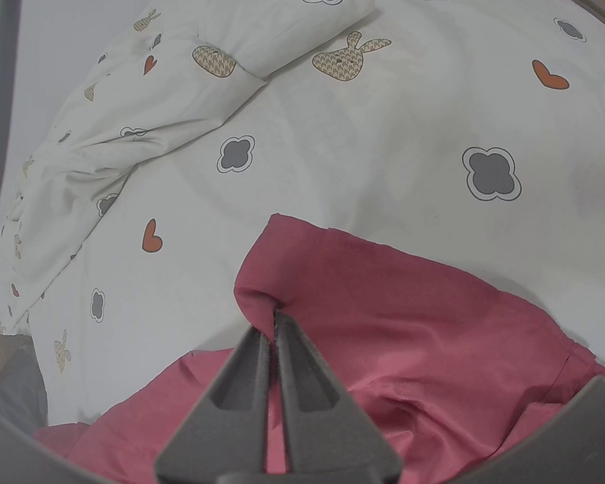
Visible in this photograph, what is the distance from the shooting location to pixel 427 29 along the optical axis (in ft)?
0.57

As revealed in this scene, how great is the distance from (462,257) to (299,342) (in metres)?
0.13

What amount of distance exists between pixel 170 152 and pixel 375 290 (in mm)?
281

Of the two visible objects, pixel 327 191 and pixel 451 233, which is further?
pixel 327 191

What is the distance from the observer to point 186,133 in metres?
0.23

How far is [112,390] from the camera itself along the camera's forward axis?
21.7 cm

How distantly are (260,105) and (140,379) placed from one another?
33.2cm

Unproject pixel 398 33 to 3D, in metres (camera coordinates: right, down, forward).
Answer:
(0.114, -0.221, 0.184)

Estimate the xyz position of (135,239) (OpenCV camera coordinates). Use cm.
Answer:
(-20.7, 0.4, 24.8)

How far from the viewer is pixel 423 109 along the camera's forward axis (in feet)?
0.55

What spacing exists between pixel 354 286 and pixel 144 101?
0.959ft

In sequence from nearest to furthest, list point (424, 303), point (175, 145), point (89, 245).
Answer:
point (424, 303), point (175, 145), point (89, 245)

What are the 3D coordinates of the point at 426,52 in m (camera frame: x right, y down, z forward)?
(0.132, -0.181, 0.172)

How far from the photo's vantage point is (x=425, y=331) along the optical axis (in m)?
0.12

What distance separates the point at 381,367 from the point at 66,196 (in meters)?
0.44

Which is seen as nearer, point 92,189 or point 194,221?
point 194,221

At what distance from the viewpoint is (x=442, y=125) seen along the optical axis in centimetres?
16.0

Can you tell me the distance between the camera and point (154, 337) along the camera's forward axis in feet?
0.69

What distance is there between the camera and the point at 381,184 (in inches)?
6.66

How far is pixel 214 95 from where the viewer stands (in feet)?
0.65

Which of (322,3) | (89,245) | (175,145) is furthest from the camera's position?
(89,245)

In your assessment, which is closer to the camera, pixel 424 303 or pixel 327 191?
pixel 424 303

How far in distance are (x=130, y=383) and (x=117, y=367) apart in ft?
0.10
